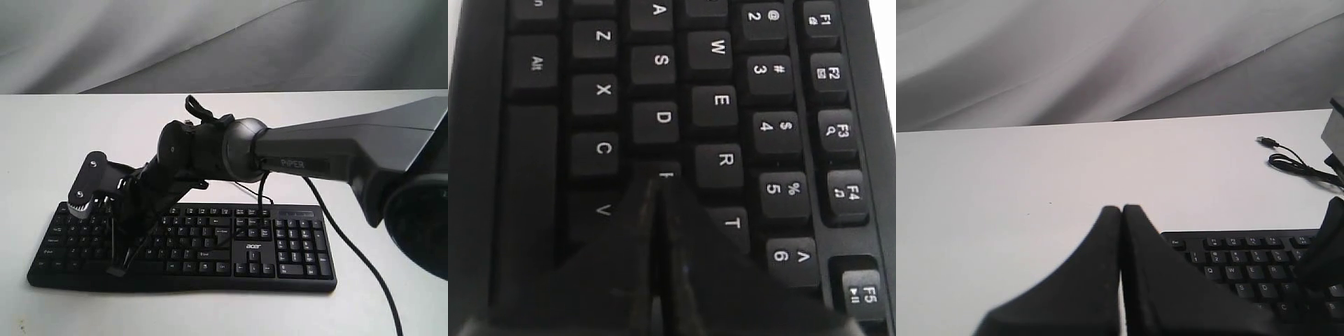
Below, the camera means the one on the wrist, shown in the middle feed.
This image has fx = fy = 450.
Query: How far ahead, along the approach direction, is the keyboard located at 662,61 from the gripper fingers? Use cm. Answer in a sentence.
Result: The gripper's remaining advance to be level with the keyboard located at 662,61 is 4.5 cm.
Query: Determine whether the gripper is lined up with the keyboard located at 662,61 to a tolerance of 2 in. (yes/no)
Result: Yes
